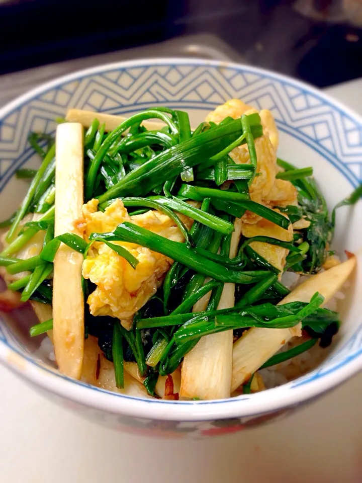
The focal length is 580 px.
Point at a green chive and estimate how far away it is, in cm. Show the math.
Pixel: (118, 355)
Edges: (116, 321), (120, 388)
Span in the image = sqrt((120 - 116)**2 + (388 - 321)**2) = 67 px
Real span ~ 2.0 cm
Distance = focal length * real span / span in the image = 580 * 2.0 / 67 = 17.3 cm
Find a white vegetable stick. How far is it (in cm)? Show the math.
Pixel: (67, 255)
Edges: (69, 123), (69, 374)
Span in the image = 374 - 123 = 251 px
Real span ~ 7.2 cm
Distance = focal length * real span / span in the image = 580 * 7.2 / 251 = 16.6 cm
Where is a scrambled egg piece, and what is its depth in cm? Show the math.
Pixel: (116, 269)
Edges: (121, 201), (122, 324)
Span in the image = sqrt((122 - 121)**2 + (324 - 201)**2) = 123 px
Real span ~ 3.4 cm
Distance = focal length * real span / span in the image = 580 * 3.4 / 123 = 16.0 cm
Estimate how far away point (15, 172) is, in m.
0.209
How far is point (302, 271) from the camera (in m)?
0.195
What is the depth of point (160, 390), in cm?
16.7
